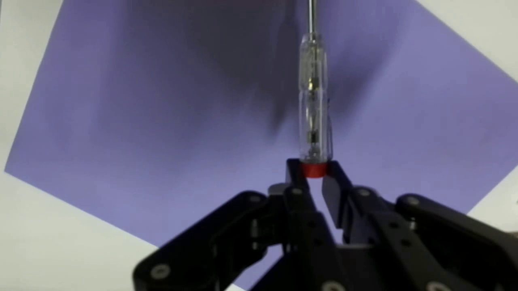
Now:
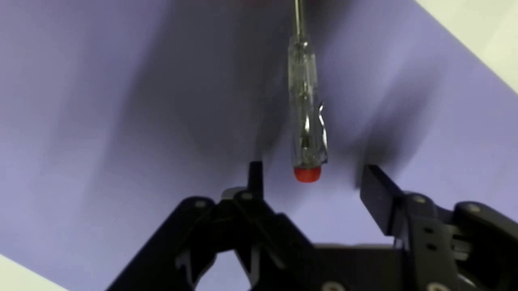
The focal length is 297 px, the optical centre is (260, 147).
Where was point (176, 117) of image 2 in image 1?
[220, 104]
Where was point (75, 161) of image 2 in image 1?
[144, 142]
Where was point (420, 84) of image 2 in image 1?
[417, 65]
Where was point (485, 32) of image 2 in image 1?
[471, 19]
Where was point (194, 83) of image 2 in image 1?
[233, 76]
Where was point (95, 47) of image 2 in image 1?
[155, 53]
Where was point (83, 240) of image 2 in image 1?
[154, 202]
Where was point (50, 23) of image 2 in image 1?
[120, 37]
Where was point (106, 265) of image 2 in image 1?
[172, 220]
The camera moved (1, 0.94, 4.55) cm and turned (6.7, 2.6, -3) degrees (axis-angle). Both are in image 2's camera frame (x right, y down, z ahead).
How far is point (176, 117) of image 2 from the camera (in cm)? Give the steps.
Same point in image 1: (220, 104)
Lens distortion: small
Without the rotation = (220, 104) rotated by (-6.7, -2.6, 3) degrees = (208, 136)
Disparity in x = 208 - 176 = 32 px
Pixels from centre = 208 - 260 = -52 px
Depth = (focal length × move right - pixels from centre × move ahead) / disparity = (297 × 1 - (-52) × 4.55) / 32 = (297 - (-236.6)) / 32 = 533.6 / 32 = 16.7 cm
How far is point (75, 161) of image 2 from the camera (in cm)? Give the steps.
Same point in image 1: (144, 142)
Lens distortion: small
Without the rotation = (144, 142) rotated by (-6.7, -2.6, 3) degrees = (127, 170)
Disparity in x = 127 - 75 = 52 px
Pixels from centre = 127 - 260 = -133 px
Depth = (focal length × move right - pixels from centre × move ahead) / disparity = (297 × 1 - (-133) × 4.55) / 52 = (297 - (-605.15)) / 52 = 902.15 / 52 = 17.3 cm
